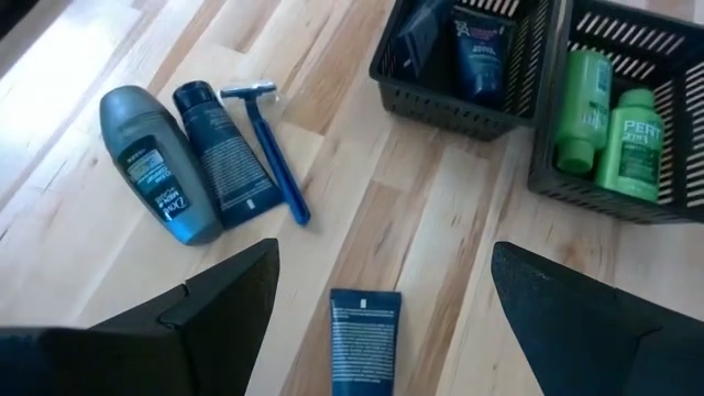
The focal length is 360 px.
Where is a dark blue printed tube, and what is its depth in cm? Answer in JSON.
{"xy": [365, 311], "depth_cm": 22.2}
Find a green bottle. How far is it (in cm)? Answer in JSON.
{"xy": [629, 163], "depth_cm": 24.5}
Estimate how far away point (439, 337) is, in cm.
22.7
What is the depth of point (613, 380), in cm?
6.3
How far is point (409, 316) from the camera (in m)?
0.230
